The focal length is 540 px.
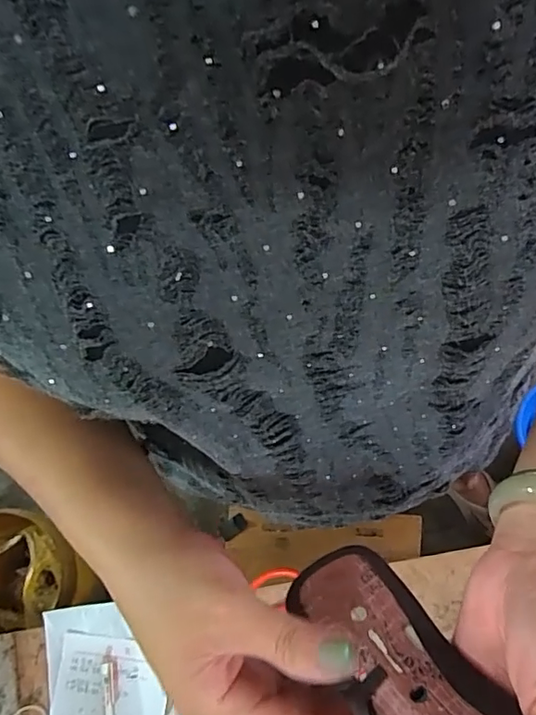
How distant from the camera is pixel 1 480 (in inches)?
55.89

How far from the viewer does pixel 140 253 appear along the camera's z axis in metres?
0.180

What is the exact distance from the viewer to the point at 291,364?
0.690 ft

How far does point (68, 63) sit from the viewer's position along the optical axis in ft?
0.527

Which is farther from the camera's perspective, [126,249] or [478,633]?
[478,633]

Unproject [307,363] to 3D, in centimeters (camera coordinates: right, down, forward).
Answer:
(1.6, 0.4, 21.0)

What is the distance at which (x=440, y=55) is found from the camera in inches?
5.83

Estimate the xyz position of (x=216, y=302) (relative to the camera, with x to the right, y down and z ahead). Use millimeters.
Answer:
(-16, -17, 190)

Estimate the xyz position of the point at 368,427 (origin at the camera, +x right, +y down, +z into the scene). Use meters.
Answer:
(0.052, 0.036, 0.267)

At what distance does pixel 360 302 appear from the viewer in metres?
0.189

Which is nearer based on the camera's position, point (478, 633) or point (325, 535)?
point (478, 633)

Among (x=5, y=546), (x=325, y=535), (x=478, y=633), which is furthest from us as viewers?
(x=5, y=546)

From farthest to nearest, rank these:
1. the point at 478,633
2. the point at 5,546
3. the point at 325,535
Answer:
the point at 5,546 → the point at 325,535 → the point at 478,633

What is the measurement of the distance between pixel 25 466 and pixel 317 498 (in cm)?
16.2

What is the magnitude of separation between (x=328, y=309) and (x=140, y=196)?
66 millimetres

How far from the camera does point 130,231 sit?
0.580ft

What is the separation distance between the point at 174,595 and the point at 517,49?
0.736 ft

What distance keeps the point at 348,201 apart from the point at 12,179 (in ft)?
0.311

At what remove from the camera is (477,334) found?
0.193 m

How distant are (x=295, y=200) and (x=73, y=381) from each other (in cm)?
9.9

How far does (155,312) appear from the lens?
7.45 inches

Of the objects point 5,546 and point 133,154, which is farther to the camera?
point 5,546

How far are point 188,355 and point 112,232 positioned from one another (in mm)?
45
